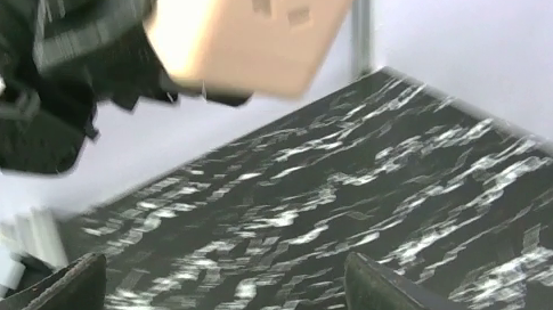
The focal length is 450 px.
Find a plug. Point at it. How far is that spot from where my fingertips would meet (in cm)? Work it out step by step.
Where the fingertips would meet: at (223, 264), depth ~ 14.9 cm
Plug: at (253, 2), depth ~ 12.6 cm
Ahead = object depth - fingertip depth = 12.6 - 14.9 = -2.3 cm
Right of the fingertips ~ 0.9 cm
Down from the fingertips ~ -7.7 cm
Distance = sqrt(ahead**2 + right**2 + down**2) = sqrt((-2.3)**2 + 0.9**2 + (-7.7)**2) = 8.1 cm
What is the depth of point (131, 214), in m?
0.77
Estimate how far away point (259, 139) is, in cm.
85.5
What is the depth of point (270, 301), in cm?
59.1
